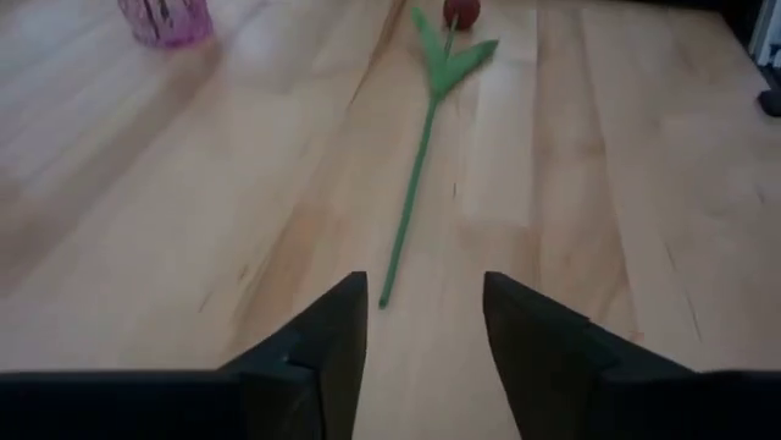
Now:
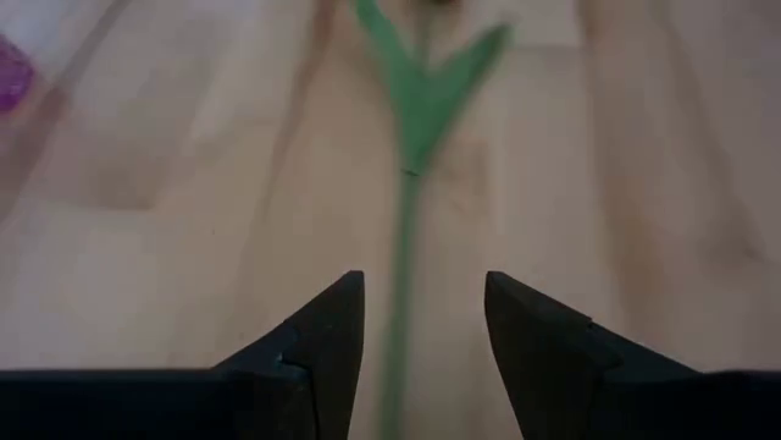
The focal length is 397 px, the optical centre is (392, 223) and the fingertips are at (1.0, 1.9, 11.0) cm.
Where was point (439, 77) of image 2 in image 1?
[458, 57]
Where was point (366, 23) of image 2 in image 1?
[419, 28]
